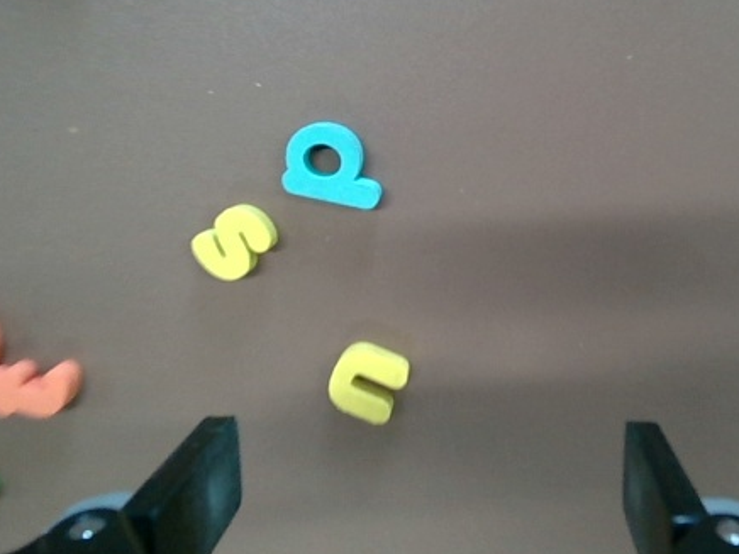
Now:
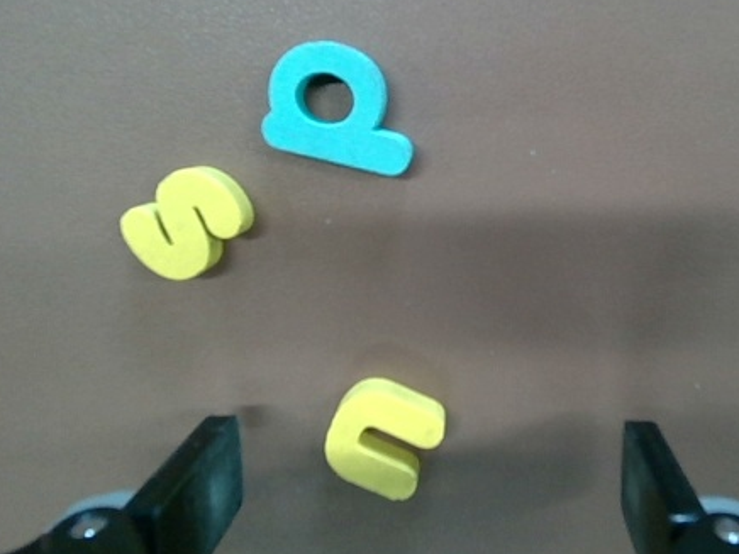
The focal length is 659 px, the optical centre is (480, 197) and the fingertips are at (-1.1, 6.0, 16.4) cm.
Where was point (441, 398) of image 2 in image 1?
[406, 355]
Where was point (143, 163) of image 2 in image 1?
[205, 203]
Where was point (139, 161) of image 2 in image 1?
[202, 202]
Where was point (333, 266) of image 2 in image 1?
[330, 268]
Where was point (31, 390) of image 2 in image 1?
[132, 355]
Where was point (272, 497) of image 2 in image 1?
[294, 423]
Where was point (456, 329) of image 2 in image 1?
[415, 308]
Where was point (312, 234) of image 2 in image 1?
[316, 247]
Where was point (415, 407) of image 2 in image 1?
[388, 361]
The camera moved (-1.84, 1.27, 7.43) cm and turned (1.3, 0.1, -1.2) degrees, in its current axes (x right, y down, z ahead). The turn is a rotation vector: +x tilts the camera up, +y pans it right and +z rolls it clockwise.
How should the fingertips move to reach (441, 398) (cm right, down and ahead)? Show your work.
Match in image 1: (406, 355)
Lens distortion: small
Without the rotation = (406, 355) rotated by (-1.3, -0.1, 1.2) degrees = (401, 369)
Shift in x = 401 − 441 = -40 px
Pixels from centre = 401 − 480 = -79 px
Depth = (focal length × move right − pixels from centre × move ahead) / shift = (659 × (-1.84) − (-79) × 7.43) / (-40) = (-1212.56 − (-586.97)) / (-40) = -625.59 / (-40) = 15.6 cm
Right of the camera = (x − centre x) × depth / focal length = (441 − 480) × 15.6 / 659 = -0.9 cm
Down from the camera = (y − centre y) × depth / focal length = (398 − 197) × 15.6 / 659 = 4.8 cm
From the fingertips = (right, down, depth) − fingertips = (-0.9, 4.8, 15.6) − (-1.1, 6.0, 16.4) = (0.2, -1.2, -0.8) cm
Between the fingers? maybe
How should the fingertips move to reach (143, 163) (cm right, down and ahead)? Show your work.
Match in image 1: (205, 203)
Lens distortion: small
Without the rotation = (205, 203) rotated by (-1.3, -0.1, 1.2) degrees = (203, 212)
Shift in x = 203 − 143 = 60 px
Pixels from centre = 203 − 480 = -277 px
Depth = (focal length × move right − pixels from centre × move ahead) / shift = (659 × (-1.84) − (-277) × 7.43) / 60 = (-1212.56 − (-2058.11)) / 60 = 845.55 / 60 = 14.1 cm
Right of the camera = (x − centre x) × depth / focal length = (143 − 480) × 14.1 / 659 = -7.2 cm
Down from the camera = (y − centre y) × depth / focal length = (163 − 197) × 14.1 / 659 = -0.7 cm
From the fingertips = (right, down, depth) − fingertips = (-7.2, -0.7, 14.1) − (-1.1, 6.0, 16.4) = (-6.1, -6.7, -2.3) cm
Between the fingers? no
